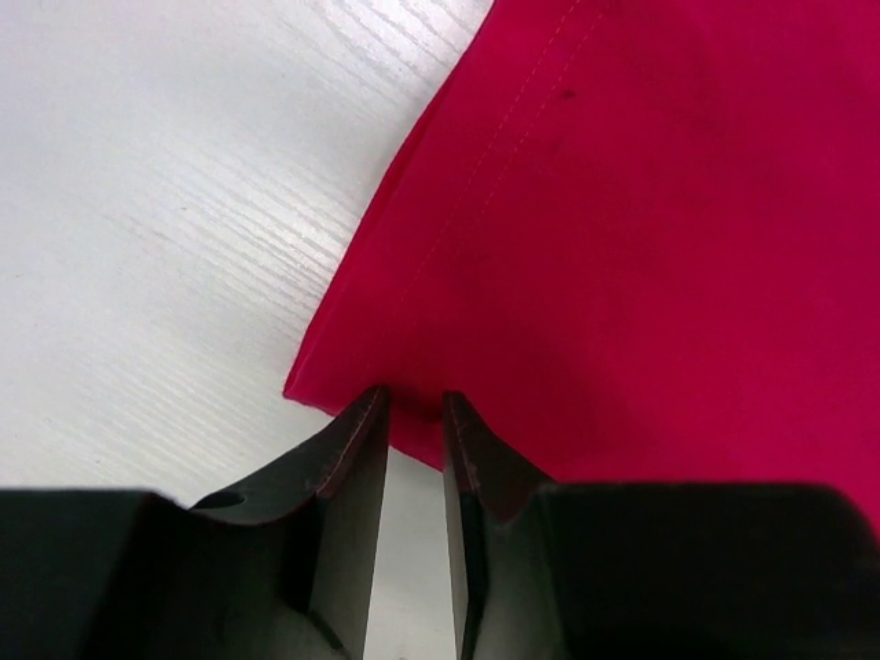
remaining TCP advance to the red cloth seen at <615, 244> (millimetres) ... 27
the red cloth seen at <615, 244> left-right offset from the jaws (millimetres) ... right 53
